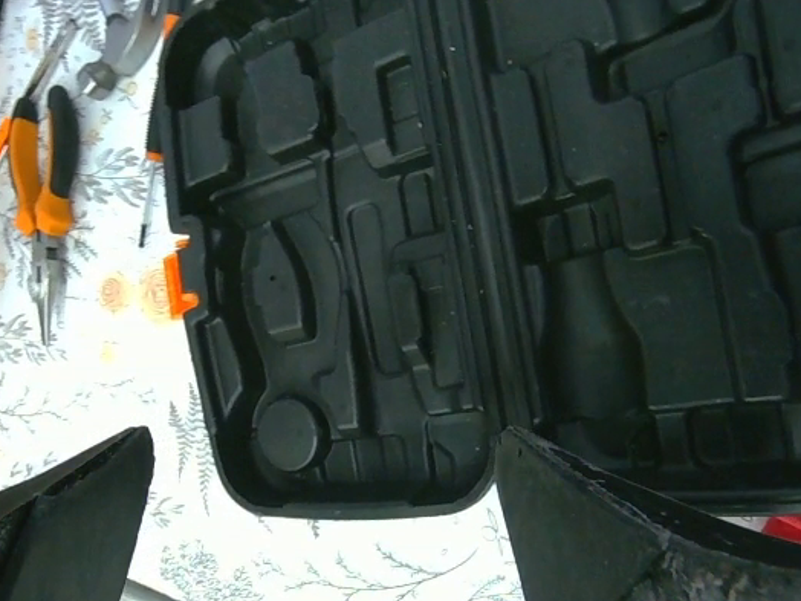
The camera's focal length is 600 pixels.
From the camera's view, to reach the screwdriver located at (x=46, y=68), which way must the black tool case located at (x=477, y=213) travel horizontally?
left
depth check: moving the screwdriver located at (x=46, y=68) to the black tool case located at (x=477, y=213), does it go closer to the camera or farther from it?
closer
